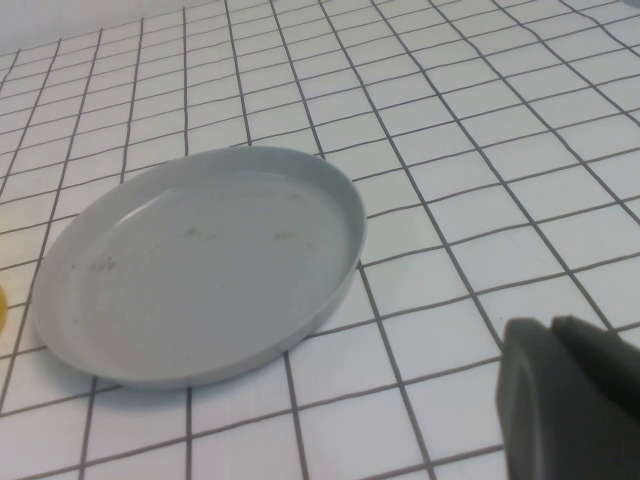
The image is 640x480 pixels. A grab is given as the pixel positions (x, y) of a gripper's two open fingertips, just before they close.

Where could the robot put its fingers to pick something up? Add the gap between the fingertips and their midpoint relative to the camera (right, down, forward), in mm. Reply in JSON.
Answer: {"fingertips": [[323, 259], [380, 281]], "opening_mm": 38, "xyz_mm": [18, 9, 328]}

